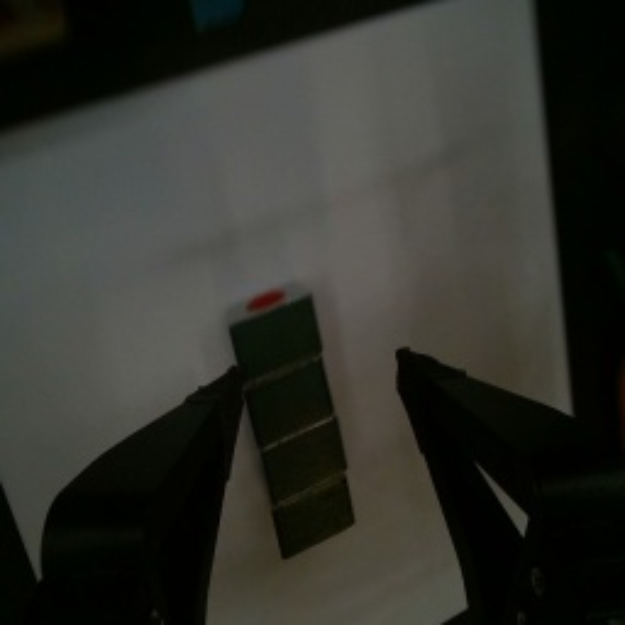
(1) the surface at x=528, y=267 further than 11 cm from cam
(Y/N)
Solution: Y.
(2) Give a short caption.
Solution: Dark blocks between gripper fingers
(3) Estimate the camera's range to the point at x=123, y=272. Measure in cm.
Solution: 16.8 cm.
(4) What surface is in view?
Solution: It is a pale, flat, whitish surface with dark surroundings.
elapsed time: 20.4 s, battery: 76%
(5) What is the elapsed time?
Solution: The elapsed time is 20.4 s.
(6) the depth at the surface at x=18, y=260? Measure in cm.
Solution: 16.0 cm.
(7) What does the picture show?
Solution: A dim view of a stack or row of four dark green blocks, with a red dot on the end one, between two black gripper fingers over a pale surface.
